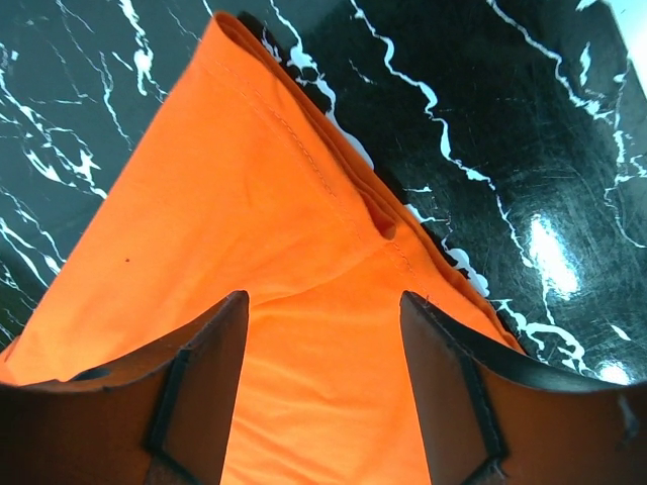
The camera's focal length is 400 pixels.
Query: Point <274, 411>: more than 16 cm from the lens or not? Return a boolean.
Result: True
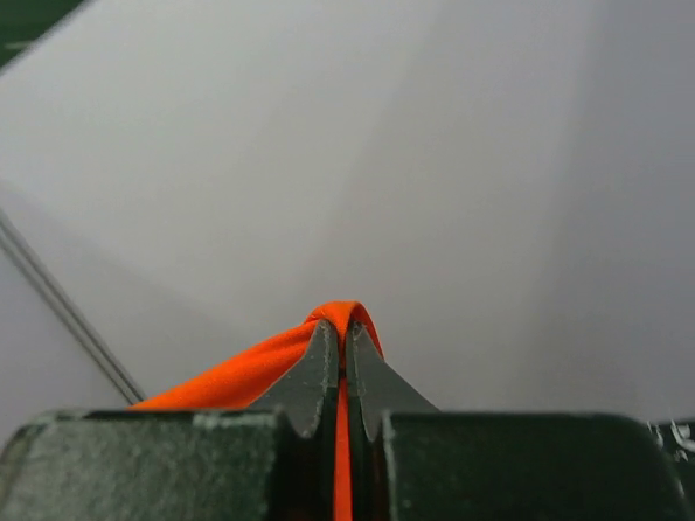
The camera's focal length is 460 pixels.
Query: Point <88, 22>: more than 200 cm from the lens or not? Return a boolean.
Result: False
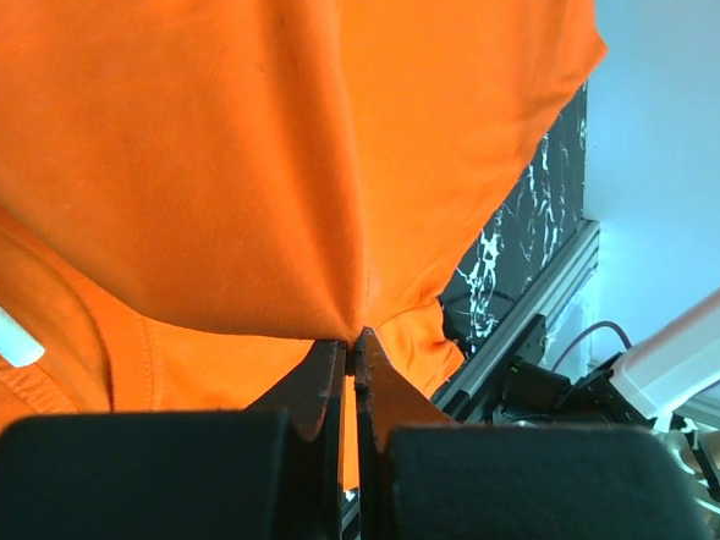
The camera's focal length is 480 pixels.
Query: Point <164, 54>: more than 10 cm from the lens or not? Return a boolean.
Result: True
